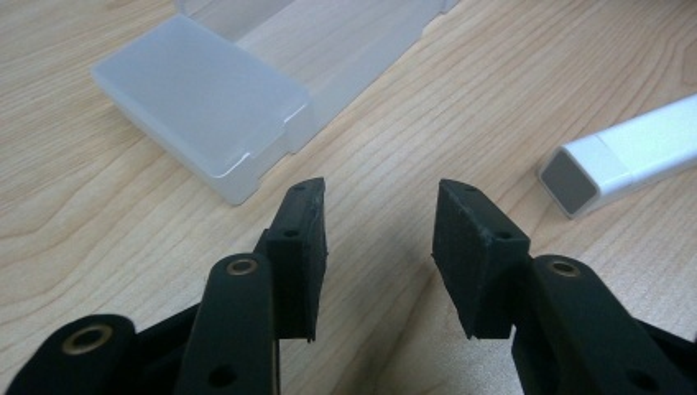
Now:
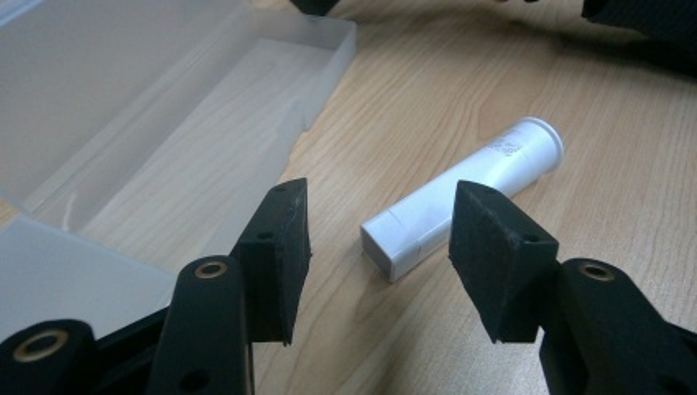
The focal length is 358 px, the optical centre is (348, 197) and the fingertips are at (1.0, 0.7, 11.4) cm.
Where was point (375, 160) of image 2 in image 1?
[553, 86]
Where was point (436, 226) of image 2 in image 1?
[656, 161]
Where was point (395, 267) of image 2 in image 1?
[599, 197]
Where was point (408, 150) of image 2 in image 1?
[593, 83]
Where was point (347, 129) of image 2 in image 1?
[520, 49]
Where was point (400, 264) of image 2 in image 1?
[607, 194]
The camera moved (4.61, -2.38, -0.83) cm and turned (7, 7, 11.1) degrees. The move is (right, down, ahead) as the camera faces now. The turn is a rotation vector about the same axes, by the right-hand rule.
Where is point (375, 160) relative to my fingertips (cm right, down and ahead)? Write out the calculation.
Same point in image 1: (553, 86)
Lens distortion: small
With the camera's turn undone = (553, 86) rotated by (-7, -7, -11.1) degrees = (475, 107)
Parallax in x = 475 − 375 = 100 px
Pixels from centre = 475 − 348 = 127 px
Depth = (focal length × move right − pixels from centre × move ahead) / parallax = (358 × 4.61 − 127 × (-0.83)) / 100 = (1650.38 − (-105.41)) / 100 = 1755.79 / 100 = 17.6 cm
Right of the camera = (x − centre x) × depth / focal length = (375 − 348) × 17.6 / 358 = 1.3 cm
Down from the camera = (y − centre y) × depth / focal length = (160 − 197) × 17.6 / 358 = -1.8 cm
From the fingertips = (right, down, depth) − fingertips = (1.3, -1.8, 17.6) − (1.0, 0.7, 11.4) = (0.3, -2.5, 6.2) cm
Would the fingertips close on that exact spot? no
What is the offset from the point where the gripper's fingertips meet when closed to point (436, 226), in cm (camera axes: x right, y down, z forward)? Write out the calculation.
Same point in image 1: (656, 161)
Lens distortion: small
With the camera's turn undone = (656, 161) rotated by (-7, -7, -11.1) degrees = (577, 157)
Parallax in x = 577 − 436 = 141 px
Pixels from centre = 577 − 348 = 229 px
Depth = (focal length × move right − pixels from centre × move ahead) / parallax = (358 × 4.61 − 229 × (-0.83)) / 141 = (1650.38 − (-190.07)) / 141 = 1840.45 / 141 = 13.1 cm
Right of the camera = (x − centre x) × depth / focal length = (436 − 348) × 13.1 / 358 = 3.2 cm
Down from the camera = (y − centre y) × depth / focal length = (226 − 197) × 13.1 / 358 = 1.1 cm
From the fingertips = (right, down, depth) − fingertips = (3.2, 1.1, 13.1) − (1.0, 0.7, 11.4) = (2.2, 0.4, 1.7) cm
Would the fingertips close on that exact spot? maybe
